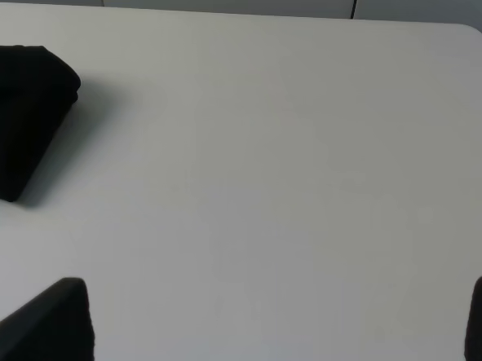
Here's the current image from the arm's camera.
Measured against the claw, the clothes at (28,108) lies left.
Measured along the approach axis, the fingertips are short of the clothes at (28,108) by 13.1 inches.
